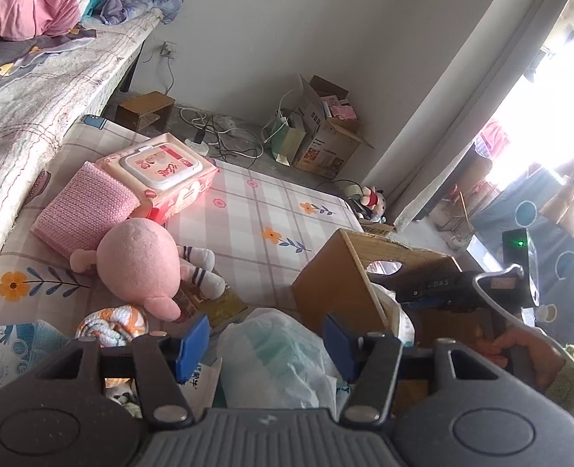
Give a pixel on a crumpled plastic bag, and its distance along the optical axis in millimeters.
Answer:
(277,352), 239 millimeters

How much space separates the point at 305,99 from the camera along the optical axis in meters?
1.832

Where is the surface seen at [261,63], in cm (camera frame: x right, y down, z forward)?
(-13.9, -99.7, 170.7)

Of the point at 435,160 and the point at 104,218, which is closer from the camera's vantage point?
the point at 104,218

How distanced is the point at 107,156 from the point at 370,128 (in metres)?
1.650

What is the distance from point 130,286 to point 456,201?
2.707 m

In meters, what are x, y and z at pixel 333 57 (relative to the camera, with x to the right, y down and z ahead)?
(0.298, -1.085, 1.769)

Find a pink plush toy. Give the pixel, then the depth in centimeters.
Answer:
(142, 265), 26.9 centimeters

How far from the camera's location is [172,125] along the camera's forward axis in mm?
1520

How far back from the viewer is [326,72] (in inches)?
72.25

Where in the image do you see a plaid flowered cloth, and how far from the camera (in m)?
(264,208), 0.553 m

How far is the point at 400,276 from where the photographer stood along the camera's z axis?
0.530m

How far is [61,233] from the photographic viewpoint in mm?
278

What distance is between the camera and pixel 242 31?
154.0 cm

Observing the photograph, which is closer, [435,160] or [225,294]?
[225,294]

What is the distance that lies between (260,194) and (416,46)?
5.114 ft

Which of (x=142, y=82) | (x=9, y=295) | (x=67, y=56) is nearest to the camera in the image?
(x=9, y=295)

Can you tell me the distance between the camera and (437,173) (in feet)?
5.338

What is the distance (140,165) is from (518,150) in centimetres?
278.9

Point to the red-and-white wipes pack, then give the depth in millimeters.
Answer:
(164, 173), 394 millimeters

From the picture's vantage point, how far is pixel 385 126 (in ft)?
5.435
